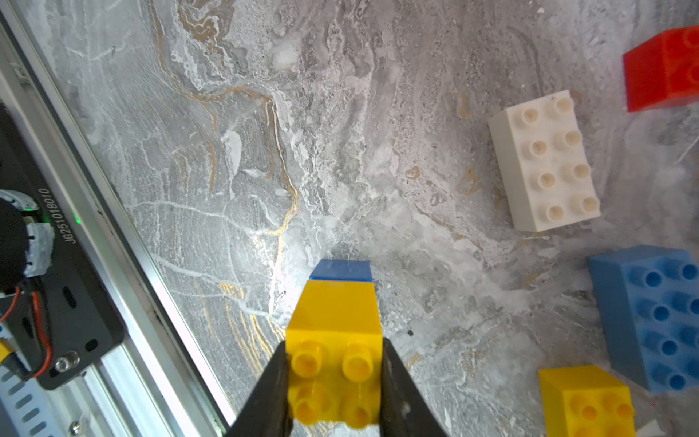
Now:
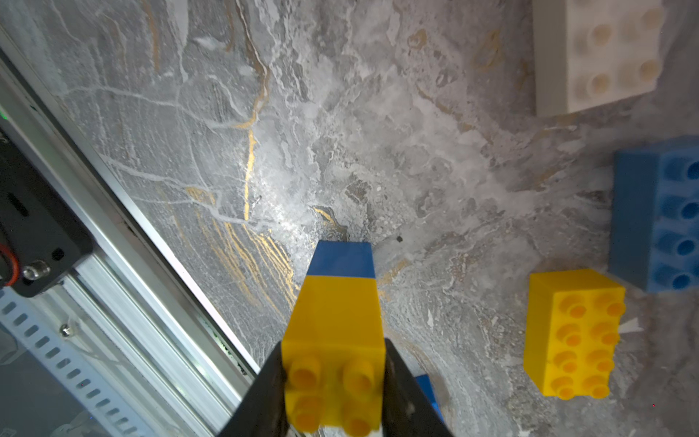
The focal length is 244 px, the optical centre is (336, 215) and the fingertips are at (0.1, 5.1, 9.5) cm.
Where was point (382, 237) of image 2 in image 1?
[394, 331]
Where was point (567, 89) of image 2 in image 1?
[532, 213]
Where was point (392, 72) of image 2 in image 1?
[395, 194]
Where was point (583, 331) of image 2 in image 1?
[599, 435]
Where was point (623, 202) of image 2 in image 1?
[605, 301]
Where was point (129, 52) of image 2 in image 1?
[192, 178]
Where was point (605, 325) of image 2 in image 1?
[619, 428]
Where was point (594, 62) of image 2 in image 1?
[547, 197]
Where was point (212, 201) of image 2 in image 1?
[241, 295]
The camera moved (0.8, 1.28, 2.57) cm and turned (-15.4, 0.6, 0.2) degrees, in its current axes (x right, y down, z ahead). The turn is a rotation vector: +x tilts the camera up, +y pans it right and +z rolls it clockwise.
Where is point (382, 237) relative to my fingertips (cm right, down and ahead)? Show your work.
Match in image 1: (394, 331)
Lens distortion: small, but non-square pixels can throw off triangulation
Depth ≈ 14.4 cm
Right of the camera = (x − centre x) × depth / focal length = (382 − 336) × 14.4 / 244 = 2.7 cm
Down from the camera = (y − centre y) × depth / focal length = (237 − 215) × 14.4 / 244 = 1.3 cm
From the fingertips = (right, down, depth) − fingertips = (2.7, 1.3, 14.4) − (0.1, 5.1, 9.5) = (2.6, -3.8, 4.9) cm
Between the fingers? no
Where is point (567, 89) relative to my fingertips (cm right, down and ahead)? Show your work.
Match in image 1: (532, 213)
Lens distortion: small, but non-square pixels can throw off triangulation
Depth ≈ 10.2 cm
Right of the camera ≈ 9.7 cm
Down from the camera ≈ -4.9 cm
From the fingertips = (right, down, depth) − fingertips = (9.7, -4.9, 10.2) − (0.1, 5.1, 9.5) = (9.6, -10.0, 0.7) cm
Between the fingers? no
